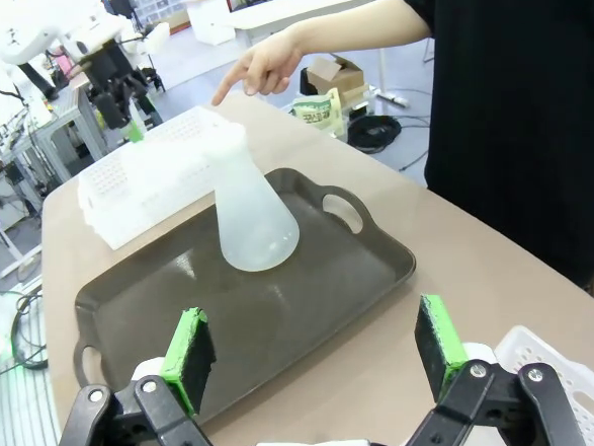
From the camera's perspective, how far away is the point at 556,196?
38.1cm

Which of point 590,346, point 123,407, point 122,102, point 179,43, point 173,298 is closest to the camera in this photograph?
point 123,407

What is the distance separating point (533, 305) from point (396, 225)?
8.08 inches

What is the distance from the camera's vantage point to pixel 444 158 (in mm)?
529

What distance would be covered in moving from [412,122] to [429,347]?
7.698ft

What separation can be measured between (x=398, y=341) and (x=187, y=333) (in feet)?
0.966

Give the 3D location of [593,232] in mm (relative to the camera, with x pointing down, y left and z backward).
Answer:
(12, -391, -374)

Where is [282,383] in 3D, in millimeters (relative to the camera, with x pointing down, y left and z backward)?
(163, 15, -351)

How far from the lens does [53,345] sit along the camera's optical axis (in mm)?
439

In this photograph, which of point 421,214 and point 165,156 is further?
point 165,156

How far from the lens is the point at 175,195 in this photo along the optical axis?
57.1 centimetres

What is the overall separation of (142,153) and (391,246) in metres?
0.441

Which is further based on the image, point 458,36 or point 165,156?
point 165,156

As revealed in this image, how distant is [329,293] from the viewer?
1.368 ft

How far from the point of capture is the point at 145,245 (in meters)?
0.499

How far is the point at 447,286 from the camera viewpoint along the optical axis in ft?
1.277

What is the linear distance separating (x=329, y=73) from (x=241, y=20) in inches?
25.22

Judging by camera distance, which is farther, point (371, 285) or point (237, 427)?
point (371, 285)

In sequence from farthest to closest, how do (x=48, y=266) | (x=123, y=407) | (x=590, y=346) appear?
(x=48, y=266) → (x=590, y=346) → (x=123, y=407)

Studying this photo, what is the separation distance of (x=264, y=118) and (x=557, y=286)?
64.0cm

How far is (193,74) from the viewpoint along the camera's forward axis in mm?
3930

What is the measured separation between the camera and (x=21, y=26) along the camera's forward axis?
1.209 ft

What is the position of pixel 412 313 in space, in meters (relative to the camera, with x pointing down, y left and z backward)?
(0.098, -0.124, -0.376)
